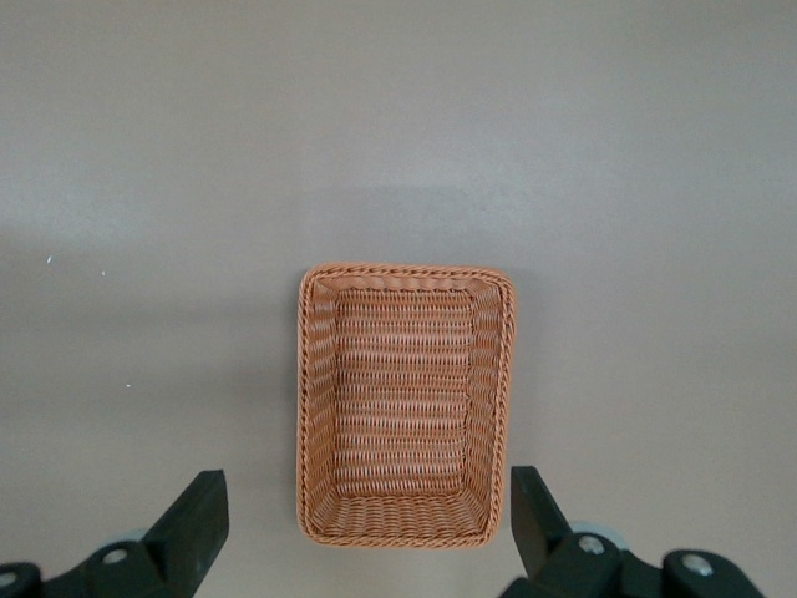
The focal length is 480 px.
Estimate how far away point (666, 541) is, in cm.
64.2
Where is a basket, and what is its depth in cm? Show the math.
Pixel: (405, 345)
Endpoints: (402, 545), (407, 265)
Span in the image = sqrt((407 - 402)**2 + (545 - 265)**2) = 280 px
Physical span ~ 33.2 cm
Depth = focal length * physical span / span in the image = 480 * 33.2 / 280 = 56.9 cm
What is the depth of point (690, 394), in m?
0.62
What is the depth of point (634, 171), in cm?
58.3
